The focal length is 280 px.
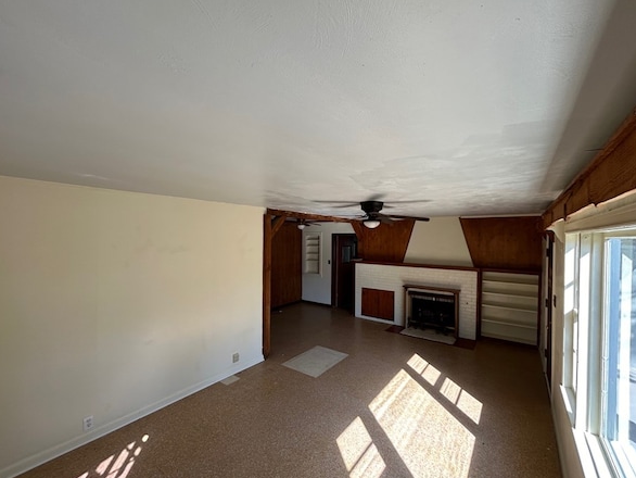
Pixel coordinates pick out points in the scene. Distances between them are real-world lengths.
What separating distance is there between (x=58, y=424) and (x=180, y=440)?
3.23 ft

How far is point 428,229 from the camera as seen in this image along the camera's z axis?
5.81 meters

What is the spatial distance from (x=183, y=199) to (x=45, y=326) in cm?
161

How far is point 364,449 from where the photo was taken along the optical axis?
2.46 m

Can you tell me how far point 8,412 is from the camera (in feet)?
7.09

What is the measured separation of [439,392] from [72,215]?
418cm

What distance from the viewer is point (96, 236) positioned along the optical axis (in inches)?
101

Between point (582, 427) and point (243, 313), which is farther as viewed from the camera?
point (243, 313)

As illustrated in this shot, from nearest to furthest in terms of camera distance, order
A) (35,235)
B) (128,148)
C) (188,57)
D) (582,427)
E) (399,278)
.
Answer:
(188,57), (128,148), (582,427), (35,235), (399,278)

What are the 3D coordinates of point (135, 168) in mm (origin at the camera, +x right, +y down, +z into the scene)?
(-1142, -438, 1797)

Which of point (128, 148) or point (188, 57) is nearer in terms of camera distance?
point (188, 57)

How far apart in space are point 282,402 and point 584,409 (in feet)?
8.55

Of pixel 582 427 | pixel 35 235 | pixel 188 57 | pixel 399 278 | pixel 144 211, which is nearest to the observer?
pixel 188 57

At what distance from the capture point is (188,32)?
1.96ft

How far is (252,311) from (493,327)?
4319 millimetres

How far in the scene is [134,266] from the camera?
284cm

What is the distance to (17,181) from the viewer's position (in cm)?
217

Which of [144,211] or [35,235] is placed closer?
[35,235]

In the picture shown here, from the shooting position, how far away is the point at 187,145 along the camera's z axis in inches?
51.5

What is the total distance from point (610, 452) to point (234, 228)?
12.4ft

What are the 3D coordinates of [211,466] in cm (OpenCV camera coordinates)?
(-85, 182, 227)

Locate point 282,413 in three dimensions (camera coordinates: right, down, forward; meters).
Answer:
(-0.36, 1.81, 2.95)

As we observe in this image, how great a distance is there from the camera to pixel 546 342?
12.0 ft
